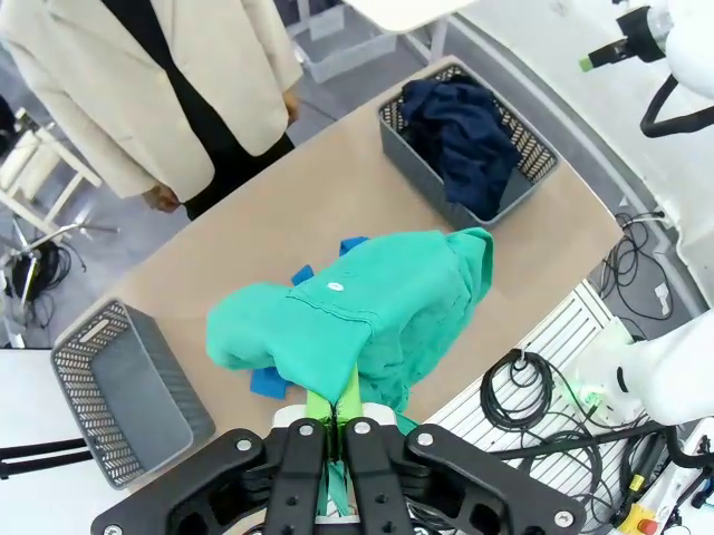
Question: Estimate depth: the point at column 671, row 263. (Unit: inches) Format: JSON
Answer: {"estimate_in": 62.7}

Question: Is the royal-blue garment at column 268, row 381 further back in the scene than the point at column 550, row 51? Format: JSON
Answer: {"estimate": false}

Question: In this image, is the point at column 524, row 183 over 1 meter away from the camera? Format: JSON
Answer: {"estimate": false}

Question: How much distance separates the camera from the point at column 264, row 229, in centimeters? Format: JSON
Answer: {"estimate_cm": 79.4}

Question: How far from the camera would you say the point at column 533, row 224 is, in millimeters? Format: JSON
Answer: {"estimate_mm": 771}

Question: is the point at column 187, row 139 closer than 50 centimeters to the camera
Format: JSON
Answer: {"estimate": false}

